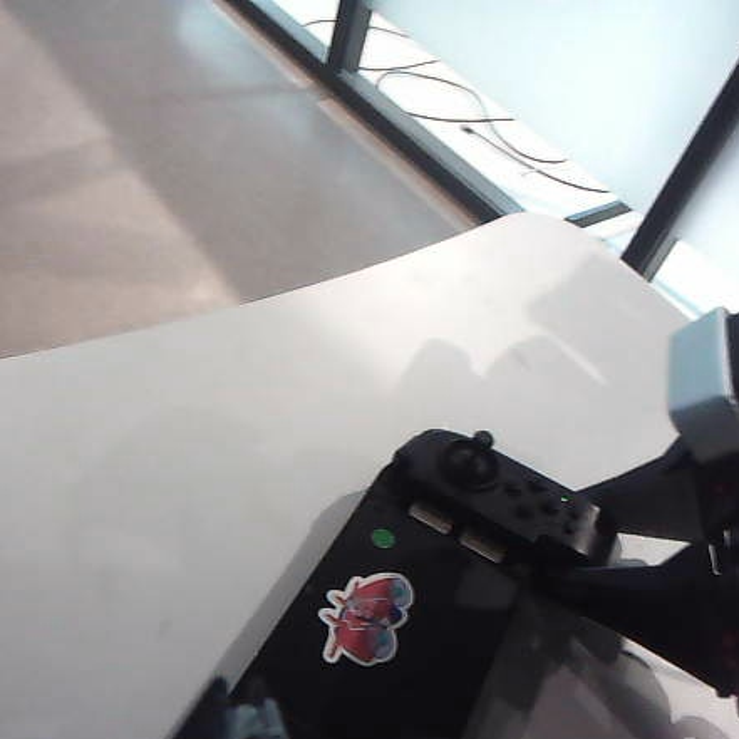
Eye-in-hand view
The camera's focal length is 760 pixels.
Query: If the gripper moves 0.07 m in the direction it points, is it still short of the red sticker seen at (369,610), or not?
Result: Yes
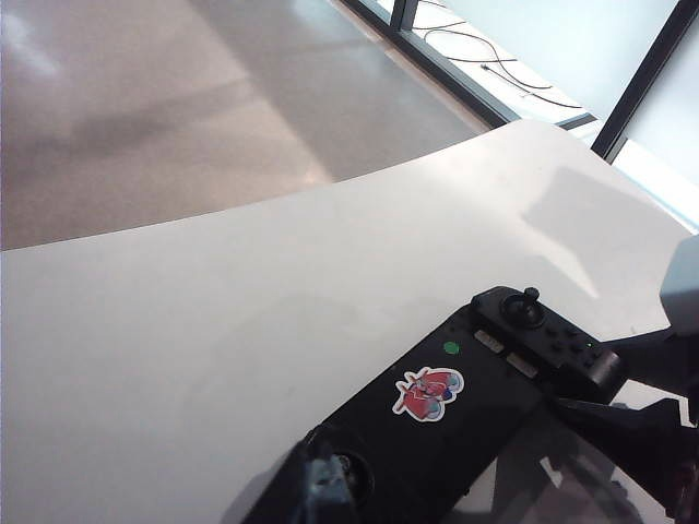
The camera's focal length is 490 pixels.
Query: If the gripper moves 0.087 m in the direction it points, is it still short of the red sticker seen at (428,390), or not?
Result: Yes
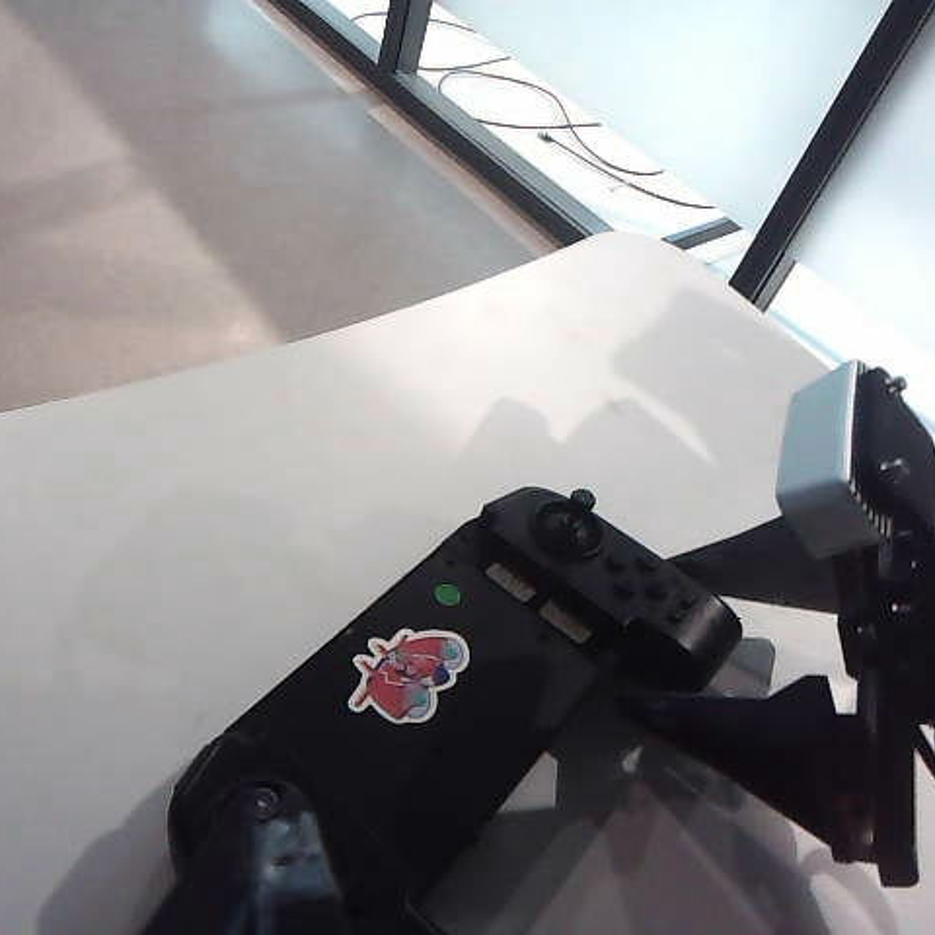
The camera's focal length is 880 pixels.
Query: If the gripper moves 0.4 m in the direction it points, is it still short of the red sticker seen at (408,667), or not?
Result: No
